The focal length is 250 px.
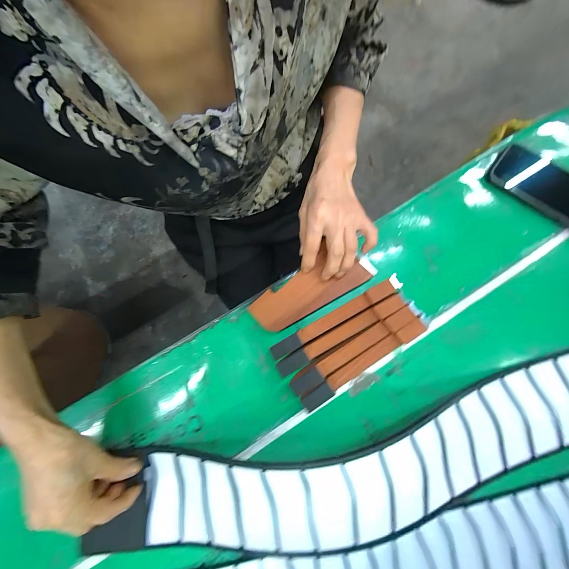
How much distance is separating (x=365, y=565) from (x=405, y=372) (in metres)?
0.20

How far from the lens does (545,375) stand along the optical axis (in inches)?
11.78

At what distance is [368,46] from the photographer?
0.28 meters

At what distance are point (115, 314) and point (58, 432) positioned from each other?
3.040 ft

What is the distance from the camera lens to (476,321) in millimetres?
319

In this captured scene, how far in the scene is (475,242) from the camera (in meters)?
0.34

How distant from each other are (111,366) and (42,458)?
0.86 meters

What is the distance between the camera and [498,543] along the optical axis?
26.2 centimetres

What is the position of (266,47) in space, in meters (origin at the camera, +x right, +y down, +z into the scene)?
(-0.012, -0.159, 0.166)

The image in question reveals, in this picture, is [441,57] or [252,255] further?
[441,57]

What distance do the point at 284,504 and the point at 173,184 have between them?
313 millimetres

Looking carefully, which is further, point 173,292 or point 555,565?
point 173,292

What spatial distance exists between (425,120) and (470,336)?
51.58 inches

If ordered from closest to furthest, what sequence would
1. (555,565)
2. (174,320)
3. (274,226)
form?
(555,565) < (274,226) < (174,320)

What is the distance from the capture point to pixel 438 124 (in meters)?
1.19

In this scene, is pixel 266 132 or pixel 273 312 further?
pixel 273 312

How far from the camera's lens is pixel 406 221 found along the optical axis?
35.3 centimetres

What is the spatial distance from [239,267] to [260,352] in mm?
216

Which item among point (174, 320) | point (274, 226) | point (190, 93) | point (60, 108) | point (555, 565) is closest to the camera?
point (60, 108)

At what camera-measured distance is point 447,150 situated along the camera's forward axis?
1203 mm

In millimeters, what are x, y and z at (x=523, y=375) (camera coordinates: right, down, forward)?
(289, 110, 300)

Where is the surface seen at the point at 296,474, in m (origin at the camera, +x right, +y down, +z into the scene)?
(0.011, 0.174, 0.227)

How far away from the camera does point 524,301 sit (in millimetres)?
320
